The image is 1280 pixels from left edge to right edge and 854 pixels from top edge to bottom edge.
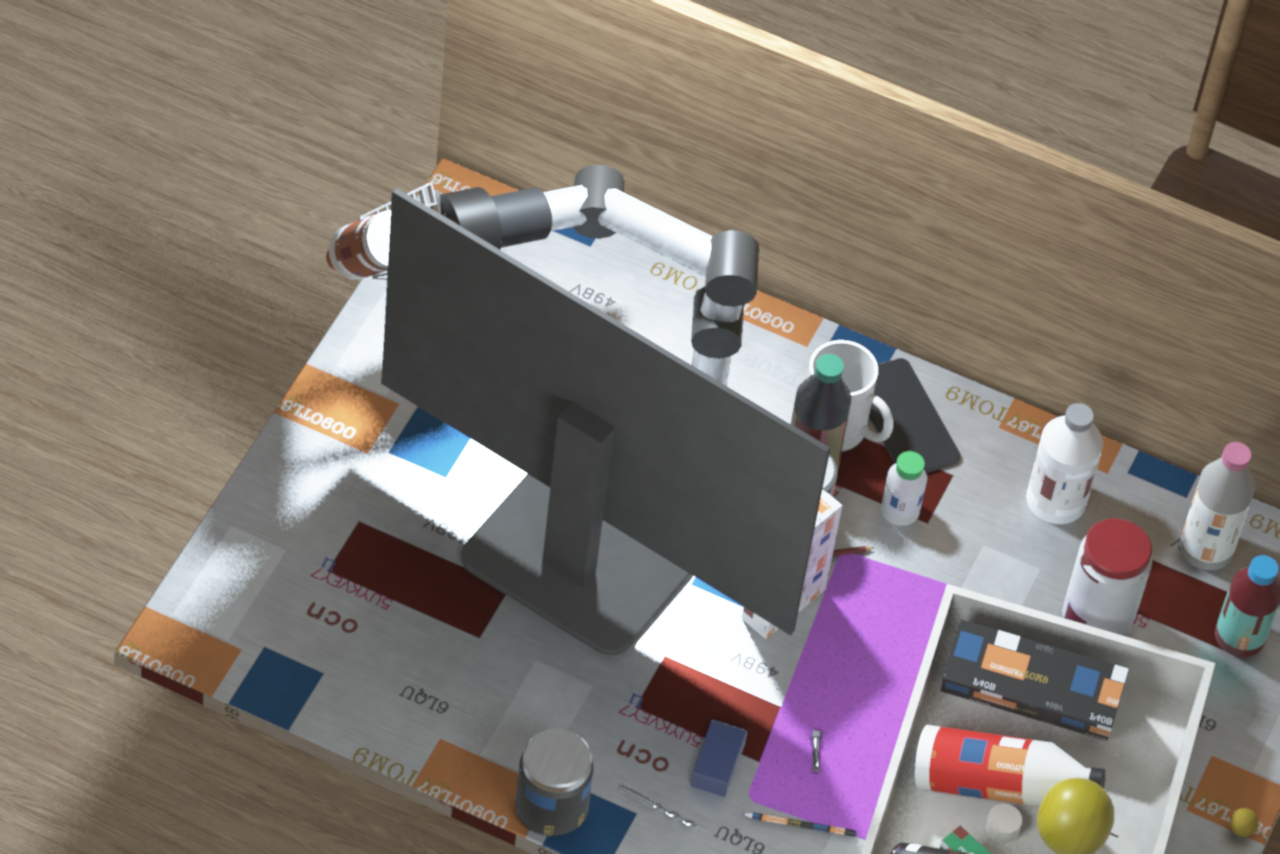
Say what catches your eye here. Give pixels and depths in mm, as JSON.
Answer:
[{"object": "bottle", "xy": [1249, 608], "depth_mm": 4768}, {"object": "block", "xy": [718, 758], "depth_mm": 4678}]

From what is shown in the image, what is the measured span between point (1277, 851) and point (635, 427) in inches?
51.47

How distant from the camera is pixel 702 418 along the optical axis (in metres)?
4.503

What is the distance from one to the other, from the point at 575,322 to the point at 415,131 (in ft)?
6.256

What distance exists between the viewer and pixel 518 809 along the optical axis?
4.635 meters

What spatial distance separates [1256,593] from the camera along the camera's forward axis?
187.38 inches

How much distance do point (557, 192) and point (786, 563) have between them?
0.533m

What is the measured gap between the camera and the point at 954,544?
4901 millimetres

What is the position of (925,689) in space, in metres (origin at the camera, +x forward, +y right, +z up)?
(4.780, 0.310, -0.285)

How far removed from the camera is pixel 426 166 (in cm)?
634.9

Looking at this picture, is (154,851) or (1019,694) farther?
(154,851)

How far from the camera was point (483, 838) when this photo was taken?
18.698 feet

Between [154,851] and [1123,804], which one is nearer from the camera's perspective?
[1123,804]

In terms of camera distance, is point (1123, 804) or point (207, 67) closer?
point (1123, 804)

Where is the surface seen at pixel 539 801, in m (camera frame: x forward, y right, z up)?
(4.584, -0.105, -0.390)

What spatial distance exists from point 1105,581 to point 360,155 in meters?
1.933

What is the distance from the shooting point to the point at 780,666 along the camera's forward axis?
4787 mm

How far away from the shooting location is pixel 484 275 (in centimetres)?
456.5
